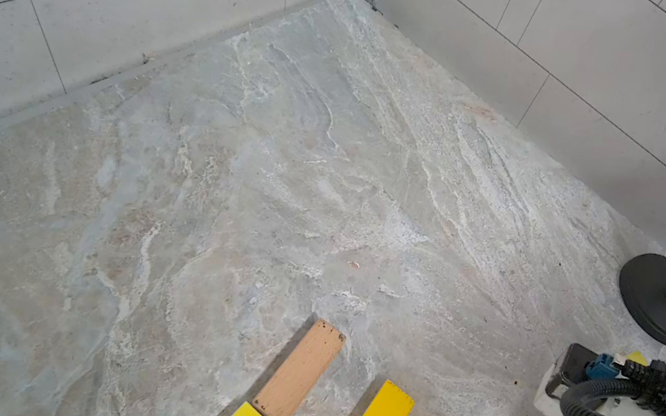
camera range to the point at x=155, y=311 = 14.4 inches
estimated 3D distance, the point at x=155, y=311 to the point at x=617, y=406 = 13.6 inches
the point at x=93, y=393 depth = 12.6 inches
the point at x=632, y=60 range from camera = 22.1 inches
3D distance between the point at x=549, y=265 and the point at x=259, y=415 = 13.9 inches
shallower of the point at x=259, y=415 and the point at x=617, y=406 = the point at x=617, y=406
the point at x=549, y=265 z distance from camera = 18.9 inches
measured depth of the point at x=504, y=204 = 20.6 inches
